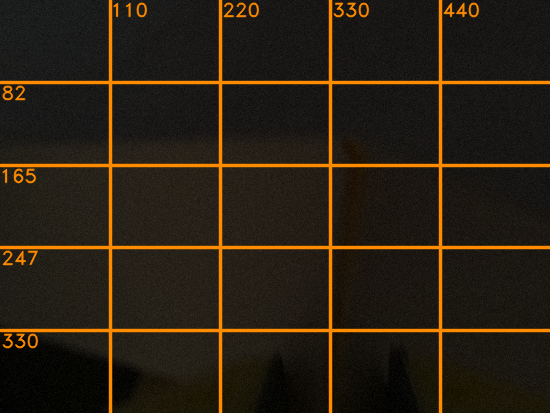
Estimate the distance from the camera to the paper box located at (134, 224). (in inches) 5.0 inches
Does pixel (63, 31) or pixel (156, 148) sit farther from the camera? pixel (63, 31)
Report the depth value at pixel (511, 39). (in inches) 7.0 inches
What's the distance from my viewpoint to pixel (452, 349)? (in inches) 4.6 inches
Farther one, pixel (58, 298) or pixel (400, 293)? pixel (58, 298)
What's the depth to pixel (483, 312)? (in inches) 4.9 inches
